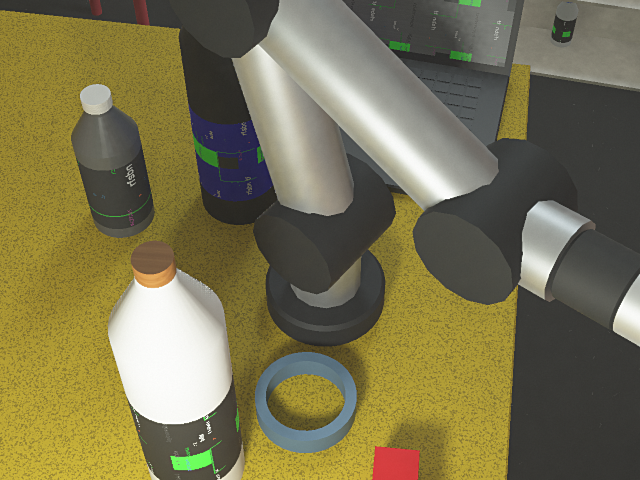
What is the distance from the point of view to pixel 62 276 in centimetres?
108.9

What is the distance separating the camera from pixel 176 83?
1280 mm

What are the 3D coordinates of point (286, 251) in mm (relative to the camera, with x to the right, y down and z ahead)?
(-31, 11, 947)

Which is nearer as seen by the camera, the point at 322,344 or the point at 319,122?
the point at 319,122

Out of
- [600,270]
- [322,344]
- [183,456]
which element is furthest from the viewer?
[322,344]

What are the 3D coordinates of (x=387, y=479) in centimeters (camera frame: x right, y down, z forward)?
(5.9, 20.9, 89.2)

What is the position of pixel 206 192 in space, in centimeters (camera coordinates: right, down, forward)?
(-12.4, -5.2, 111.4)

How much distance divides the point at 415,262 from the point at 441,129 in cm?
32.8

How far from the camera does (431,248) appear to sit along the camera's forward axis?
819mm

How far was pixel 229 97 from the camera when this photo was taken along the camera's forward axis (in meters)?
0.98

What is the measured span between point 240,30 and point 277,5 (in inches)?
1.33

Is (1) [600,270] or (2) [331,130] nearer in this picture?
(1) [600,270]

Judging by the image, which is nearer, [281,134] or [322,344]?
[281,134]

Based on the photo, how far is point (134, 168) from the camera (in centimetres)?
105.7

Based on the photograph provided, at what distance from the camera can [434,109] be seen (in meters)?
0.79

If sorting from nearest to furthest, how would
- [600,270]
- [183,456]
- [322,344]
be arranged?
1. [600,270]
2. [183,456]
3. [322,344]

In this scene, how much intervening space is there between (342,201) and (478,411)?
247 mm

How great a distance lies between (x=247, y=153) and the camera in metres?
1.05

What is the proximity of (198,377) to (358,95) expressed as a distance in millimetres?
246

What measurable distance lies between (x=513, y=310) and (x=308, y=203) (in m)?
0.28

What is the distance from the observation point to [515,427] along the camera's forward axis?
6.459ft

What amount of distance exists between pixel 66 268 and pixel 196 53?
29.4 cm

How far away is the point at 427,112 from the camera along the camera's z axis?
2.585ft
